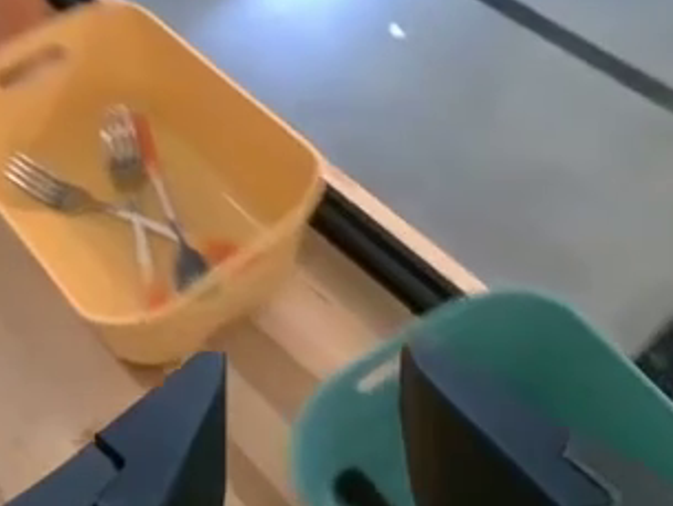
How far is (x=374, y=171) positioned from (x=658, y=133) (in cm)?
66.6

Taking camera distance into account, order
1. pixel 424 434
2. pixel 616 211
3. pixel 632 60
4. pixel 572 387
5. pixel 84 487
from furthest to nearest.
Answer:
1. pixel 632 60
2. pixel 616 211
3. pixel 572 387
4. pixel 424 434
5. pixel 84 487

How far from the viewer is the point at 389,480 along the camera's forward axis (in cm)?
35.3

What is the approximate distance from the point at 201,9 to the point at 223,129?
1591mm

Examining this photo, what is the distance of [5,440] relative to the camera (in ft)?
1.147

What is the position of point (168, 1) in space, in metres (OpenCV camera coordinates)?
(-0.455, -0.679, 1.887)

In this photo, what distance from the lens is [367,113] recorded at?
1703 millimetres

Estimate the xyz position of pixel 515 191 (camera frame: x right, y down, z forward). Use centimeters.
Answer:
(37.9, -13.4, 160.8)

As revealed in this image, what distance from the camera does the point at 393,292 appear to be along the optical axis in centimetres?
41.5

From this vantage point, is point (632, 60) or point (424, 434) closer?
point (424, 434)

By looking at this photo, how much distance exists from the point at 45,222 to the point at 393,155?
1.271 m

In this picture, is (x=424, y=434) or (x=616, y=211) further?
(x=616, y=211)

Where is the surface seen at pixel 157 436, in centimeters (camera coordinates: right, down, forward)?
(-1.9, 1.9, 7.2)

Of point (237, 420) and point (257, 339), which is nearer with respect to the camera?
point (237, 420)

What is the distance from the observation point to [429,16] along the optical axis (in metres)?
1.910

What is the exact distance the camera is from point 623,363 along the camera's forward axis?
31.6 centimetres

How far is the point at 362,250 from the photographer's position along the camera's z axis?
1.367 ft

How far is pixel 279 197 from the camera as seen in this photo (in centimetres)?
40.9

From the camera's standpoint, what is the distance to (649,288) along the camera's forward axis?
1.499 metres

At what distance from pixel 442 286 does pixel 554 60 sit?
159.8 cm

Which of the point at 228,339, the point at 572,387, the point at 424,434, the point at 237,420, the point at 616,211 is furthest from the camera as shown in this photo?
the point at 616,211

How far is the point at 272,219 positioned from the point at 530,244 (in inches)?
46.90

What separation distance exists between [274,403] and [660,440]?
177 millimetres
